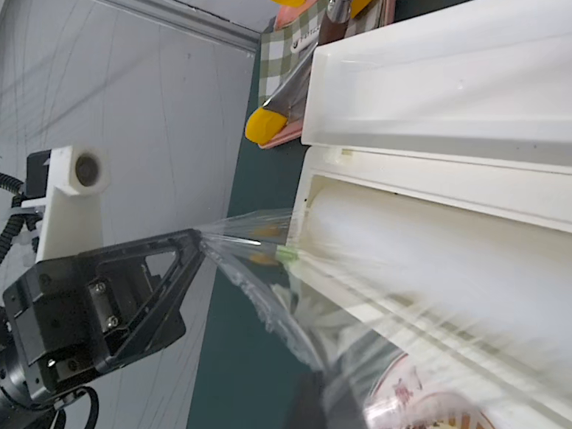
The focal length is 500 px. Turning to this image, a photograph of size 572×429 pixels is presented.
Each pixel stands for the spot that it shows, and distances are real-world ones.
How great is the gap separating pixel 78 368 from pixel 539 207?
0.819 feet

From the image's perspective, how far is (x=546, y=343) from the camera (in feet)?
0.660

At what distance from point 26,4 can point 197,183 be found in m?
0.354

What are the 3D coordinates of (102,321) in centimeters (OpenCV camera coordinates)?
(-10.3, 5.3, 29.5)

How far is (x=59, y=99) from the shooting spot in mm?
727

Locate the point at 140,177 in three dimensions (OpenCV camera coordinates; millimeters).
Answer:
(-225, -59, 779)

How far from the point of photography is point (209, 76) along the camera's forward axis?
32.23 inches

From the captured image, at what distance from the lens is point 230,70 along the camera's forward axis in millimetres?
832

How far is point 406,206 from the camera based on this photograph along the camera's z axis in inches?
11.72

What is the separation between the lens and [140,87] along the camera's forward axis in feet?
2.536

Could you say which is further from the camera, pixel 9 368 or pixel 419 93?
pixel 9 368

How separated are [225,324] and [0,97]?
17.07 inches

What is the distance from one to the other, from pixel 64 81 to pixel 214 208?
292 mm

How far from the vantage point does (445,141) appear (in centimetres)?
25.6

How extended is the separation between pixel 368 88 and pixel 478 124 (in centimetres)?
10.5

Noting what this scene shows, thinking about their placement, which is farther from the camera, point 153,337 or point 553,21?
point 153,337

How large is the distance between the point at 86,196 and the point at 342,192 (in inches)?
6.85

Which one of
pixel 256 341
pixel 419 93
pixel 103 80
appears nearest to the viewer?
pixel 419 93

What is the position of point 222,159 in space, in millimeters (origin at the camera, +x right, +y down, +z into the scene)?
(-105, -90, 829)

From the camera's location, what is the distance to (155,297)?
0.314 metres

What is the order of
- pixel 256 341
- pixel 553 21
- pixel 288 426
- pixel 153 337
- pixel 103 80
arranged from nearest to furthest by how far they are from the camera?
pixel 288 426
pixel 553 21
pixel 153 337
pixel 256 341
pixel 103 80

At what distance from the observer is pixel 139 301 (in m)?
0.311

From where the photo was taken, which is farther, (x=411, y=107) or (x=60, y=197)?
(x=60, y=197)
